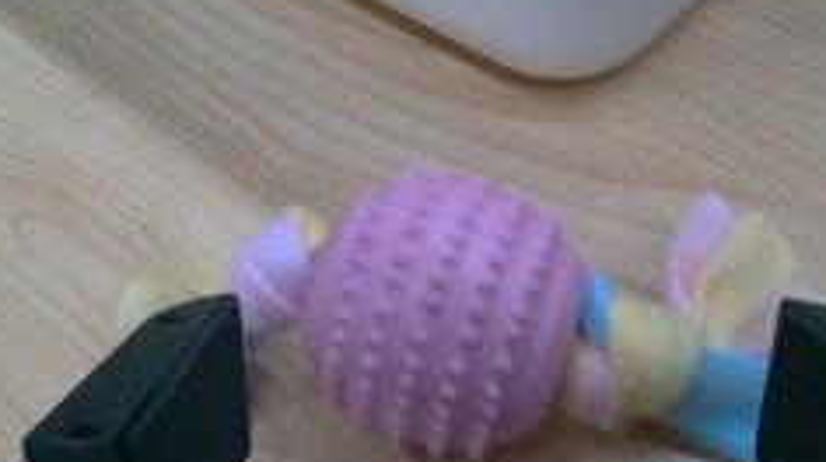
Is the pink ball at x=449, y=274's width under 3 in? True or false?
true

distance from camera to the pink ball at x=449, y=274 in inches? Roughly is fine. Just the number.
5

